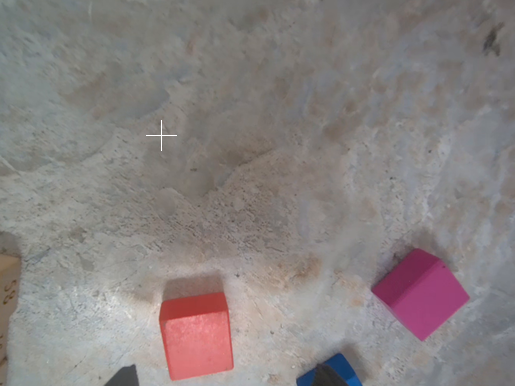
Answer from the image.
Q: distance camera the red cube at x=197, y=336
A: From the look of it, the red cube at x=197, y=336 is 4.4 inches from the camera.
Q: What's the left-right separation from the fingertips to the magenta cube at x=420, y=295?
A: The lateral shift required before the jaws line up with the magenta cube at x=420, y=295 is 3.6 inches right.
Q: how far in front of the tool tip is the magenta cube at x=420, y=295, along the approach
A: In the pointing direction, the distance still to close between the jaws and the magenta cube at x=420, y=295 is 1.3 inches.
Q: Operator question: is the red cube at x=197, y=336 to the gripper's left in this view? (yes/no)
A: Yes
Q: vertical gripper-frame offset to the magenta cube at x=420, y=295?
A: From the hand camera's perspective, the magenta cube at x=420, y=295 is offset from the gripper centerline by 0.3 inches up.
